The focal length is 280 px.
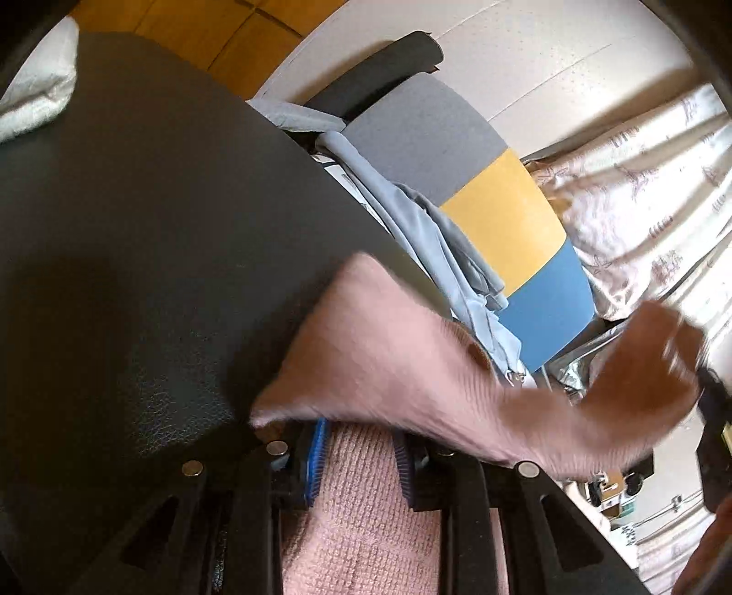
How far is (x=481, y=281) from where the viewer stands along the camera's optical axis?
0.72 metres

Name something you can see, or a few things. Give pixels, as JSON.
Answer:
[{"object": "sweater", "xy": [367, 526]}]

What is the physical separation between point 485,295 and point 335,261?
0.69 metres

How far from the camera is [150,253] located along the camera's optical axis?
10.0 centimetres

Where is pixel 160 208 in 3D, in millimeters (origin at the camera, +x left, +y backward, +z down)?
(107, -114, -60)

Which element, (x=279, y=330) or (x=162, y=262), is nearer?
(x=162, y=262)

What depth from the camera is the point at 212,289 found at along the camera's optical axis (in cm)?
11.8

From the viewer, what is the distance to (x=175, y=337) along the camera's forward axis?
0.09 metres

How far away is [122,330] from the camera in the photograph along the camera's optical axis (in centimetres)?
7.7

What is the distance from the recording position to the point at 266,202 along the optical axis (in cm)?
18.4

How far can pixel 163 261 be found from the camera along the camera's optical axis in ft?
0.34

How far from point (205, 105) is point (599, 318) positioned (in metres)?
1.59

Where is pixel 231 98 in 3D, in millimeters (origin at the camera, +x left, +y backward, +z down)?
(164, -248, -285)

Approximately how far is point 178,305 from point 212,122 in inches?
8.25

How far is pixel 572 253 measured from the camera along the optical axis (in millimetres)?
796

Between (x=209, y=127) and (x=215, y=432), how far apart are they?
0.818ft

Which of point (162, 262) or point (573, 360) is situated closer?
point (162, 262)

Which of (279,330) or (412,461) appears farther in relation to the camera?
(279,330)
